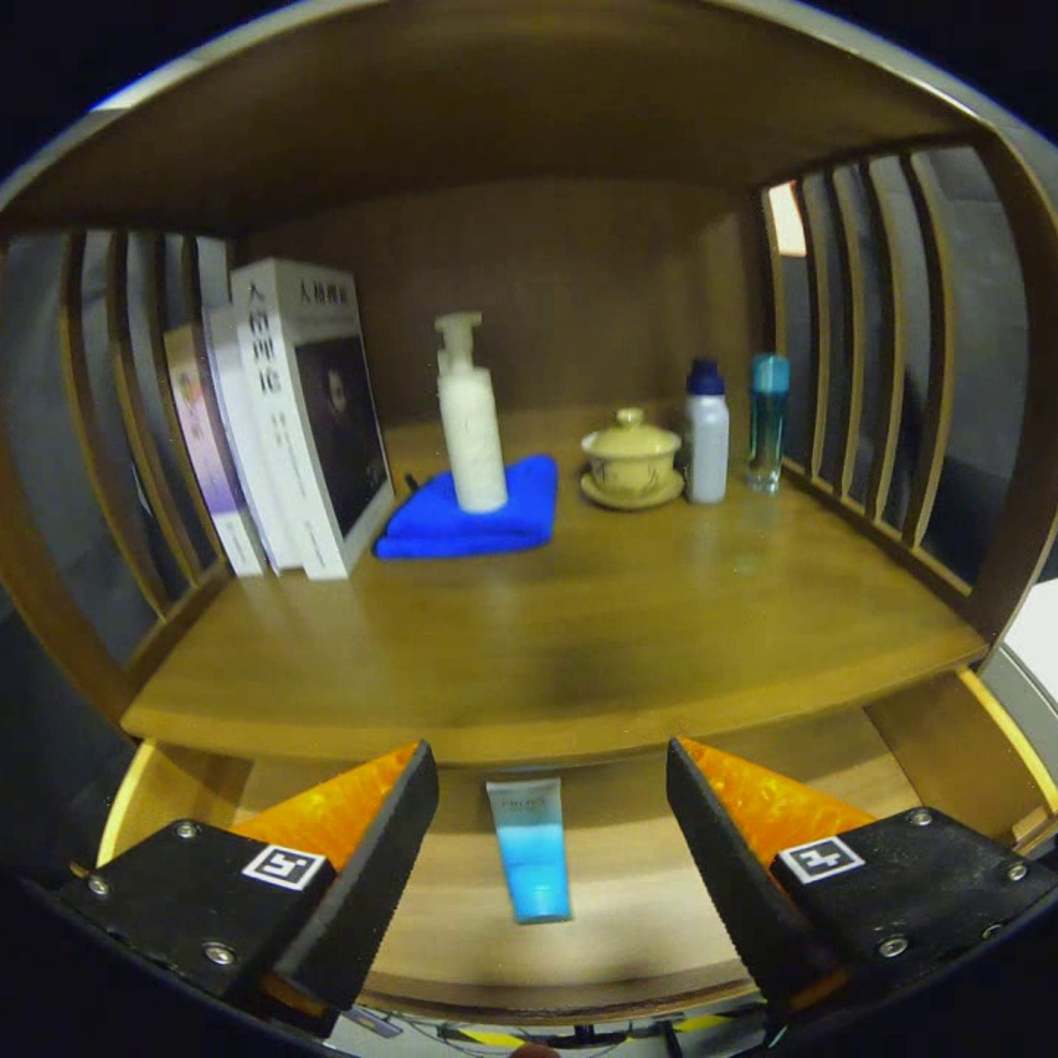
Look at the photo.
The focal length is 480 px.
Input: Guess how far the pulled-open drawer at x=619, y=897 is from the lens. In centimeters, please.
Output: 20.1
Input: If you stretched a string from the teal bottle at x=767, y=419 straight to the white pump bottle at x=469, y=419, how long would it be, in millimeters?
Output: 265
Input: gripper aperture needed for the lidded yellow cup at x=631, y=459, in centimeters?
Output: 7.4
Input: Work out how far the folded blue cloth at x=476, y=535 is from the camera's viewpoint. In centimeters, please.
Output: 36.1
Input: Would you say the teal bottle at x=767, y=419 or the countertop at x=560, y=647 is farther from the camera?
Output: teal bottle
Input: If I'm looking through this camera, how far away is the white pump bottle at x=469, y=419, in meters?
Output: 0.360
